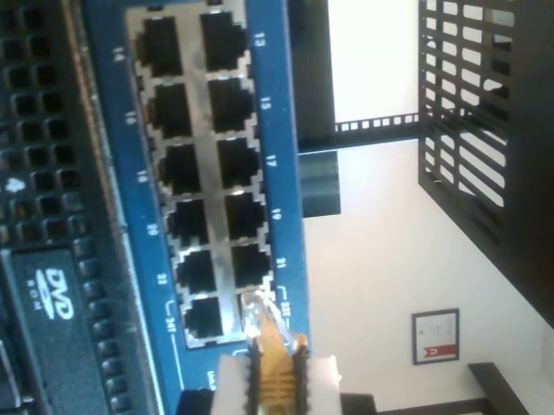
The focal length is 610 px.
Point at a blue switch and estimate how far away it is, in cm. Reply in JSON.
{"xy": [287, 150], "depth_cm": 14.9}
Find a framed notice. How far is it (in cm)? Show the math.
Pixel: (435, 335)
Opposite edges: (413, 337), (458, 336)
Size in the image = sqrt((458 - 413)^2 + (337 - 336)^2) = 45 px
Real size: about 31.2 cm
Depth = focal length * real size / size in the image = 610 * 31.2 / 45 = 422.9 cm
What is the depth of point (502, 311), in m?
3.865
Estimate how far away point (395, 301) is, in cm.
360.5
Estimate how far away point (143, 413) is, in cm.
16.4
